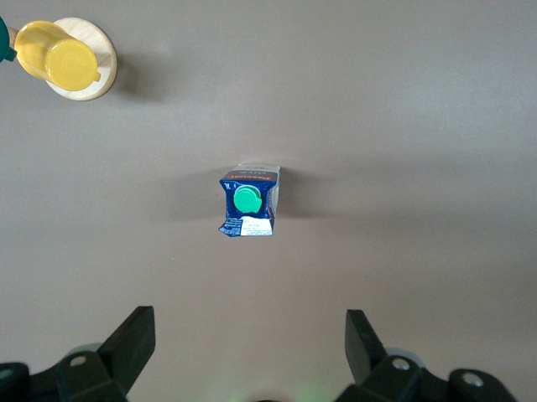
- Must the end effector translate rightward to align with the green cap at (247, 198)? Answer yes or no.
- no
- Question for the scene: gripper goes 400 mm ahead in its facing direction — is the green cap at (247, 198) still beyond it? Answer yes or no.
- no
- Point the gripper at the green cap at (247, 198): going by the camera picture, up or down?
- up
